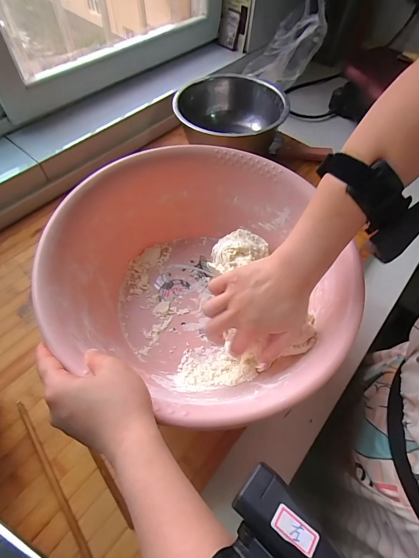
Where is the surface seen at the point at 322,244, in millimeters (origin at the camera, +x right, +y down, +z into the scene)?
(107, -33, 283)

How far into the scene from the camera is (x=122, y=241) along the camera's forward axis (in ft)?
1.466

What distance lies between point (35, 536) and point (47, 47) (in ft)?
3.601

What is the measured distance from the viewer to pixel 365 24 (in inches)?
33.22

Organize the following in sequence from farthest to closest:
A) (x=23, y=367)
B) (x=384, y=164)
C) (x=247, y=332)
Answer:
(x=23, y=367) > (x=247, y=332) > (x=384, y=164)

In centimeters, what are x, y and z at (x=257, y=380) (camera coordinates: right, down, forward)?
(5.7, 12.0, 35.4)

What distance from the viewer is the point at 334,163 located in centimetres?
28.5

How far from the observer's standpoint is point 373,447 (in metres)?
0.328

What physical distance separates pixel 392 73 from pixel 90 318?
129.5cm

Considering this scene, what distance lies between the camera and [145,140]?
0.627 meters

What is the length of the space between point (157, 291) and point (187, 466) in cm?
23.2

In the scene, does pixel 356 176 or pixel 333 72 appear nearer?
pixel 356 176

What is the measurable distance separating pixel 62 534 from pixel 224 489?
17.2 cm

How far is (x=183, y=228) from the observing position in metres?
0.501

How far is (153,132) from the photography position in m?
0.628

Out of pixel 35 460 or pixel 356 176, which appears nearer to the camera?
pixel 356 176

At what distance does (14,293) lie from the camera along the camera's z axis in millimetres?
442

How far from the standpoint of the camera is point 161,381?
36.8 centimetres

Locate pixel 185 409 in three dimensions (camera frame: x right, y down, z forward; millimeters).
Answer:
(-20, 112, 257)

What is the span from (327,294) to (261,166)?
20.4 cm

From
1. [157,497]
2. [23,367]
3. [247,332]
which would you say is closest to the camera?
[157,497]

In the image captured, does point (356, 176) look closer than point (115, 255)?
Yes

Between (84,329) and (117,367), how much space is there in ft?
0.388
